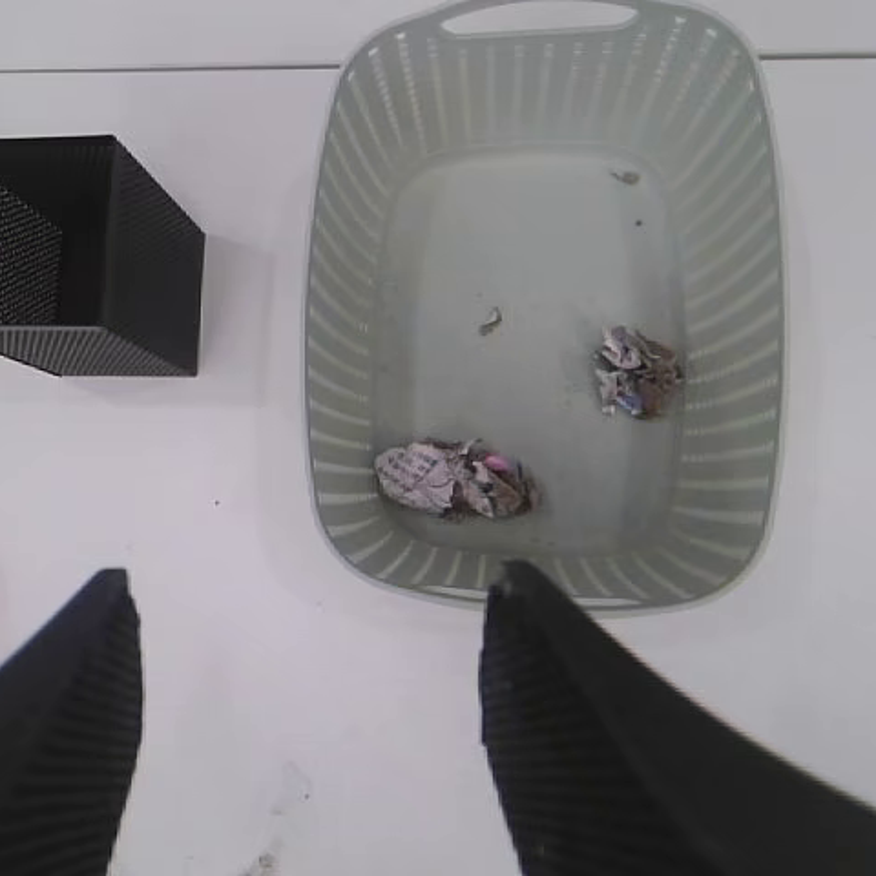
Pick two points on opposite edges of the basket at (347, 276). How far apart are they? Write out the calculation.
Real span ≈ 16.0 cm
Edge pixels: (305, 306), (783, 306)
Apparent span = 783 - 305 = 478 px
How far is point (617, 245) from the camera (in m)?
0.392
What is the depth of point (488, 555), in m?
0.376
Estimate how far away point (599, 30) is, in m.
0.337
